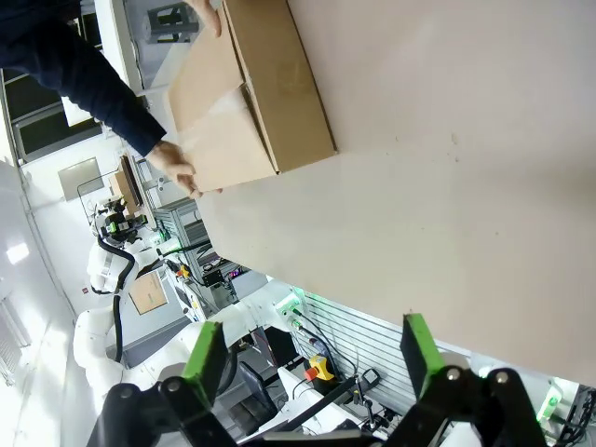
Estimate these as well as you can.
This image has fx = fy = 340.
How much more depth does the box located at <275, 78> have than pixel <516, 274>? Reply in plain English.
The gap is 8.8 cm.
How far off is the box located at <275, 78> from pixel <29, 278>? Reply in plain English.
I get 462.3 cm.
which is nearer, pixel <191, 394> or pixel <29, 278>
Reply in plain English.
That would be pixel <191, 394>.
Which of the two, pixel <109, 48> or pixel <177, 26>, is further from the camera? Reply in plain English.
Pixel <177, 26> is the farther one.
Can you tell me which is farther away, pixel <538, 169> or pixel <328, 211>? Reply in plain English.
Pixel <328, 211> is the more distant one.
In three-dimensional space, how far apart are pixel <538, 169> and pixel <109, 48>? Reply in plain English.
About 217.3 cm, straight-line.
